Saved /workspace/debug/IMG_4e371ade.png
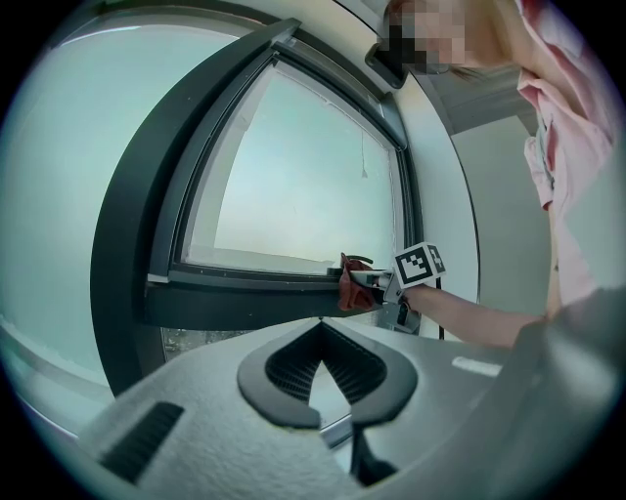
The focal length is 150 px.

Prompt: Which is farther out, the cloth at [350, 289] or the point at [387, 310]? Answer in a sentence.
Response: Between the cloth at [350, 289] and the point at [387, 310], the more distant from the lens is the cloth at [350, 289].

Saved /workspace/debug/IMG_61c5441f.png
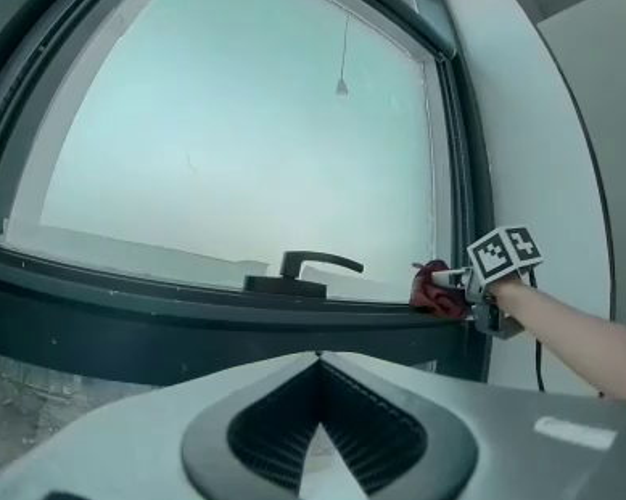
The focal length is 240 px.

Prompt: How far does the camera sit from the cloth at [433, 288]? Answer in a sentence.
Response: From where the picture was taken, the cloth at [433, 288] is about 427 mm away.

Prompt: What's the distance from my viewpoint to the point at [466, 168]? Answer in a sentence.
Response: From where the picture was taken, the point at [466, 168] is about 514 mm away.

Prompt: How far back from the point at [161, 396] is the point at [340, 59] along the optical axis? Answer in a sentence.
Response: Measured from the camera, the point at [340, 59] sits behind the point at [161, 396] by 380 mm.

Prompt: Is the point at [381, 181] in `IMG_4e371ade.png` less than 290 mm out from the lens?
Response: No.

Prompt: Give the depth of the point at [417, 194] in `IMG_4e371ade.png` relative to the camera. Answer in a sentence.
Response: The camera sees the point at [417, 194] in `IMG_4e371ade.png` at a depth of 653 mm.

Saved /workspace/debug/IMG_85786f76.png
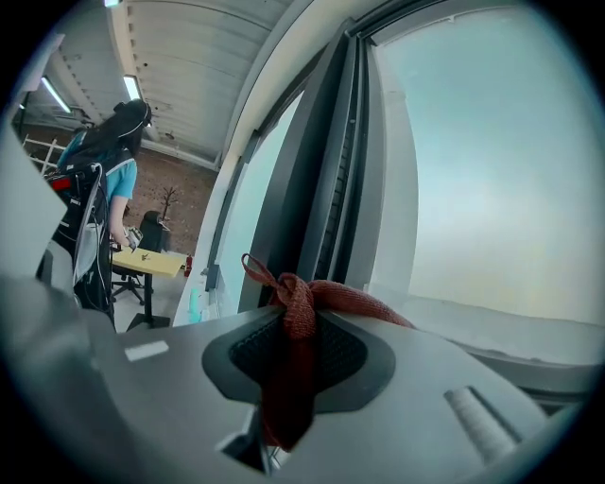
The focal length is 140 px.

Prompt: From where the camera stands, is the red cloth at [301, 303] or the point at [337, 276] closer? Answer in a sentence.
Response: Looking at the red cloth at [301, 303] and the point at [337, 276], the camera sits closer to the red cloth at [301, 303].

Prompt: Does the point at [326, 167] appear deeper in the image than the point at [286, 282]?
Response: Yes.

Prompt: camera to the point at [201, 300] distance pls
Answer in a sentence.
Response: In camera coordinates, the point at [201, 300] has a depth of 1227 mm.

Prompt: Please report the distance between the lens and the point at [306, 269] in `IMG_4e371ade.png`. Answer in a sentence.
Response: The point at [306, 269] in `IMG_4e371ade.png` lies at roughly 383 mm from the camera.

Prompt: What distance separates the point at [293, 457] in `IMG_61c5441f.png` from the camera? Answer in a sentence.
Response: The point at [293, 457] in `IMG_61c5441f.png` has a depth from the camera of 87 mm.

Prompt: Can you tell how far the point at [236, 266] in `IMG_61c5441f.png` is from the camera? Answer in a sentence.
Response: The point at [236, 266] in `IMG_61c5441f.png` sits 321 mm from the camera.

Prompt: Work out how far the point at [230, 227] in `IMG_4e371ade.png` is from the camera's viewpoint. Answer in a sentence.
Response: The point at [230, 227] in `IMG_4e371ade.png` is at a depth of 288 mm.

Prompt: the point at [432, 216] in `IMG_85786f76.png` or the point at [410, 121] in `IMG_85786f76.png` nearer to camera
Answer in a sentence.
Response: Comparing the point at [432, 216] in `IMG_85786f76.png` and the point at [410, 121] in `IMG_85786f76.png`, the smaller distance from the camera belongs to the point at [432, 216] in `IMG_85786f76.png`.

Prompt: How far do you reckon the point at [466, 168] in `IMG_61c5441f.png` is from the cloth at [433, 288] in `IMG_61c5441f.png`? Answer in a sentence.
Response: The distance of the point at [466, 168] in `IMG_61c5441f.png` from the cloth at [433, 288] in `IMG_61c5441f.png` is about 317 mm.

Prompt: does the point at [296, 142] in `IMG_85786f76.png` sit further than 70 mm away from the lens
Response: Yes.

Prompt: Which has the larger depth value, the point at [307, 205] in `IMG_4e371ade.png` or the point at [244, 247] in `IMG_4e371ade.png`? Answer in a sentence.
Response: For the point at [307, 205] in `IMG_4e371ade.png` versus the point at [244, 247] in `IMG_4e371ade.png`, the deeper object is the point at [307, 205] in `IMG_4e371ade.png`.

